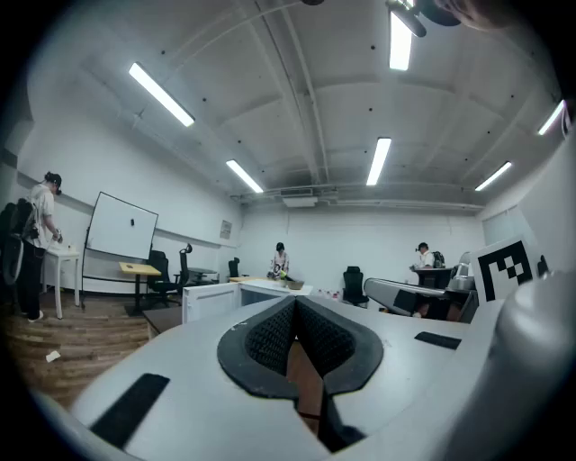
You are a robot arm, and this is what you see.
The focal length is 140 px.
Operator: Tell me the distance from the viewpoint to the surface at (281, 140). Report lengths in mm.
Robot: 2528 millimetres
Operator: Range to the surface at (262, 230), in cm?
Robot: 455 centimetres
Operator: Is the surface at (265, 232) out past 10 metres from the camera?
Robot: no
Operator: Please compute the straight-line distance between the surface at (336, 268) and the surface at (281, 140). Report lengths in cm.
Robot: 343 centimetres
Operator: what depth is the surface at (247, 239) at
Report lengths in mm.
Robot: 4642 millimetres
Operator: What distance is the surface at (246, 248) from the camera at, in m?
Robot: 4.55 metres
